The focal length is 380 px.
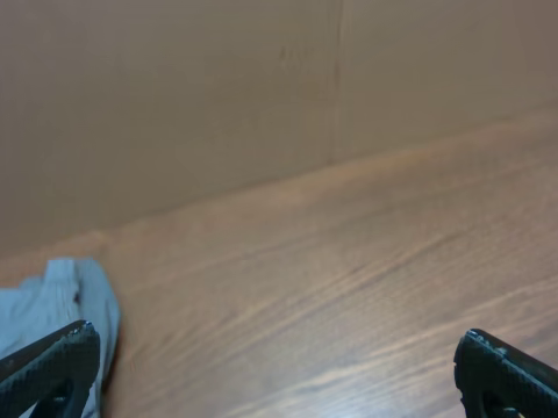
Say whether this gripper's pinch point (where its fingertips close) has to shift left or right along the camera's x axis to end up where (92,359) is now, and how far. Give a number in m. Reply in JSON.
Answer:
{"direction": "left", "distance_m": 0.046}

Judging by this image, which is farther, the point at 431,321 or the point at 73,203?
the point at 73,203

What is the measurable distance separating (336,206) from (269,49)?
0.27 meters

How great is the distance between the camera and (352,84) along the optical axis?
2.132 feet

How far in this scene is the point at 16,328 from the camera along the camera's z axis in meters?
0.40

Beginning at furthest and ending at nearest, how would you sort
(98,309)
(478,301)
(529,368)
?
(478,301), (98,309), (529,368)

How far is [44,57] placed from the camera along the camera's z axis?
0.46 m

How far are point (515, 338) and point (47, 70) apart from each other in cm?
65.2

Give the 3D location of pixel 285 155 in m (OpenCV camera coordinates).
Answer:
(0.012, -0.098, 0.684)

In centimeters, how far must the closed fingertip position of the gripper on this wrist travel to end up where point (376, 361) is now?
37.2

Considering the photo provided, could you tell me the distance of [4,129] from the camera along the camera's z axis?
489mm

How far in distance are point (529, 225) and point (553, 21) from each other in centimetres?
46.0

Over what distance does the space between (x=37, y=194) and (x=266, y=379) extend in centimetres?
42.6

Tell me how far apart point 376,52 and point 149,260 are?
49.8cm

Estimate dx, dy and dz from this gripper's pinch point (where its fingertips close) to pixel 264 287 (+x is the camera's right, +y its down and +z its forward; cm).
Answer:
(-1.9, 7.3, 41.9)

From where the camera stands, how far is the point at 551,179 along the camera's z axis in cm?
66.4

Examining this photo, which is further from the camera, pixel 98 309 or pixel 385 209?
pixel 385 209

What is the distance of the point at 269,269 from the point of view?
1.761 ft

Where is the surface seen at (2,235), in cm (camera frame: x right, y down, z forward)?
(-42.2, 4.0, 57.3)

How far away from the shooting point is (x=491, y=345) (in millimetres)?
82

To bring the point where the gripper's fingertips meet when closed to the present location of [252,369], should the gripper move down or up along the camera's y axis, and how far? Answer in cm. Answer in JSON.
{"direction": "down", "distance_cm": 14.7}

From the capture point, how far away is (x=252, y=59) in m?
0.56

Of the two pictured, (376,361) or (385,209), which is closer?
(376,361)

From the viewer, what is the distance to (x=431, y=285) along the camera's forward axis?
19.70 inches

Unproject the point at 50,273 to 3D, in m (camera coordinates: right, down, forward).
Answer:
(-0.264, 0.075, 0.434)

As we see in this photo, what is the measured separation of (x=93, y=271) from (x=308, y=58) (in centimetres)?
44.2

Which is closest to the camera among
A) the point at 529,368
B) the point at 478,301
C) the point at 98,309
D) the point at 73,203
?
the point at 529,368
